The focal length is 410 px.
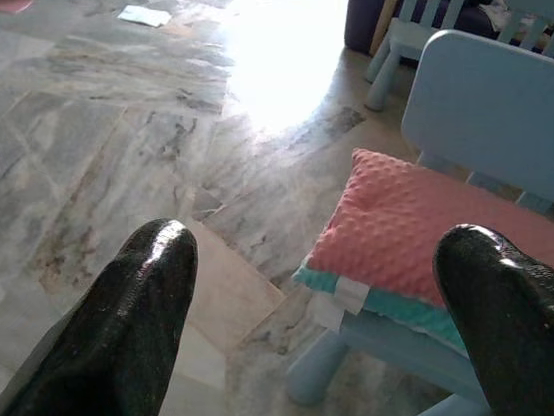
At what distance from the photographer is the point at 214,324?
0.920 metres

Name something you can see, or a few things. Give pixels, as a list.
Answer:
- pillow [438,235]

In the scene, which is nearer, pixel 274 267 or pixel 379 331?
pixel 379 331

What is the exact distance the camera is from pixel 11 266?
94.1 cm

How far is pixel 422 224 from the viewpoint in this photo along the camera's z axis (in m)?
0.574

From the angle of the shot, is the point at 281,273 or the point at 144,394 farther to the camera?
the point at 281,273

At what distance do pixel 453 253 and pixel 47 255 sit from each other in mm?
1058

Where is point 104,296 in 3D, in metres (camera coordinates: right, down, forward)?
(-0.029, 0.015, 0.069)

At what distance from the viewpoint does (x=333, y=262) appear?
0.582m

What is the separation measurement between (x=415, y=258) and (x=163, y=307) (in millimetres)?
516

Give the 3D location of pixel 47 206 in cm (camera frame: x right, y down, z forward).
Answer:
(-59.4, -0.4, 107.2)

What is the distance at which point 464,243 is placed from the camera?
92mm

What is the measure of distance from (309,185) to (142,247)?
1223 mm

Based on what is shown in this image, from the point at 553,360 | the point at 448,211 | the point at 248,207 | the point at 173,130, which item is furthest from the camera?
the point at 173,130

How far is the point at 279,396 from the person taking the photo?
0.837 metres

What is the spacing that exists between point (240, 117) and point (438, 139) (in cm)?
94.3

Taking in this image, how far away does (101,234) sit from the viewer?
1038 mm

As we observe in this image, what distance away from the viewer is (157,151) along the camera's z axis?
1.292 meters
